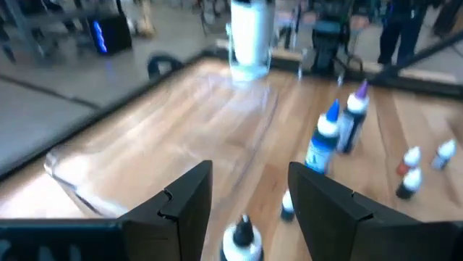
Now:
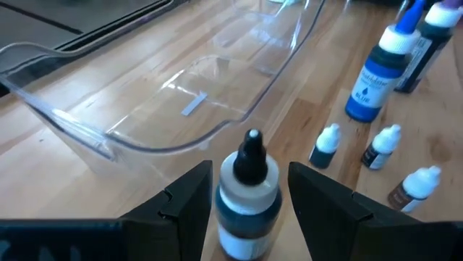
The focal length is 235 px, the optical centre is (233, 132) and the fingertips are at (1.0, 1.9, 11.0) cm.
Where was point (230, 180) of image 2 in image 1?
[230, 245]
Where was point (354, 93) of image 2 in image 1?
[307, 159]
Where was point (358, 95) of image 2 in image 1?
[310, 160]
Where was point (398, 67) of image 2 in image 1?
[332, 143]
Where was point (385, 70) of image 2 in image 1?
[324, 145]
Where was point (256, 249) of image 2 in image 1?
out of view
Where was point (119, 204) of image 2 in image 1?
out of view
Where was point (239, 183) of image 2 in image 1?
[237, 246]
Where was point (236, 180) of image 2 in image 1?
[235, 245]
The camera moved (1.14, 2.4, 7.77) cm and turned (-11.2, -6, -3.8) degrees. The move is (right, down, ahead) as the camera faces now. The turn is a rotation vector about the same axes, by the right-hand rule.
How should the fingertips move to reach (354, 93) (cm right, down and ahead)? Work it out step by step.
Same point in image 1: (307, 159)
Lens distortion: small
With the camera's turn undone = (307, 159) rotated by (11.2, 6, 3.8) degrees = (334, 119)
Shift in y = 119 − 93 = 26 px
Pixels from centre = 119 − 132 = -13 px
Depth = (focal length × move down − pixels from centre × move ahead) / shift = (235 × 2.4 − (-13) × 7.77) / 26 = (564 − (-101.01)) / 26 = 665.01 / 26 = 25.6 cm
Right of the camera = (x − centre x) × depth / focal length = (354 − 233) × 25.6 / 235 = 13.2 cm
Down from the camera = (y − centre y) × depth / focal length = (93 − 132) × 25.6 / 235 = -4.2 cm
Offset = (right, down, depth) − fingertips = (13.2, -4.2, 25.6) − (1.0, 1.9, 11.0) = (12.2, -6.1, 14.6) cm
Would closing now pinch that exact spot? no
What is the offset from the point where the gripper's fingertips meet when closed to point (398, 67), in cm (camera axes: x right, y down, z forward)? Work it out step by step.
Same point in image 1: (332, 143)
Lens distortion: small
With the camera's turn undone = (332, 143) rotated by (11.2, 6, 3.8) degrees = (364, 104)
Shift in y = 104 − 67 = 37 px
Pixels from centre = 104 − 132 = -28 px
Depth = (focal length × move down − pixels from centre × move ahead) / shift = (235 × 2.4 − (-28) × 7.77) / 37 = (564 − (-217.56)) / 37 = 781.56 / 37 = 21.1 cm
Right of the camera ≈ 15.1 cm
Down from the camera ≈ -5.9 cm
Offset = (right, down, depth) − fingertips = (15.1, -5.9, 21.1) − (1.0, 1.9, 11.0) = (14.1, -7.8, 10.1) cm
Would closing now pinch that exact spot? no
